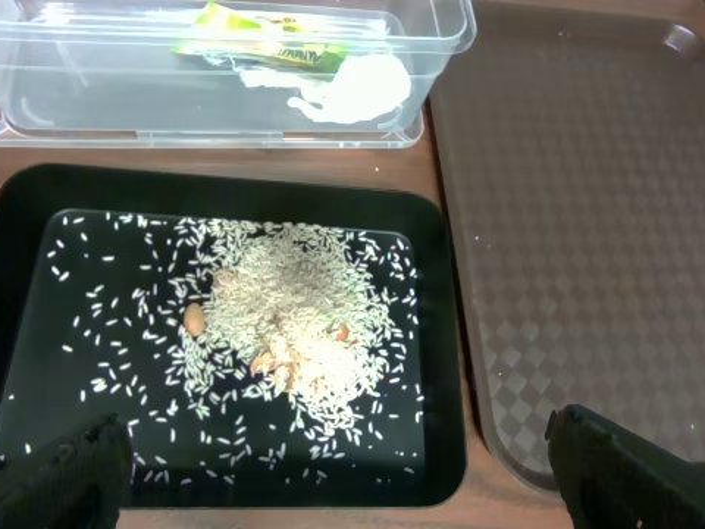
how far sideways is the black tray at 6,360 from the tool tip
7.5 in to the left
Range to the black tray at 6,360?
approx. 10.7 in
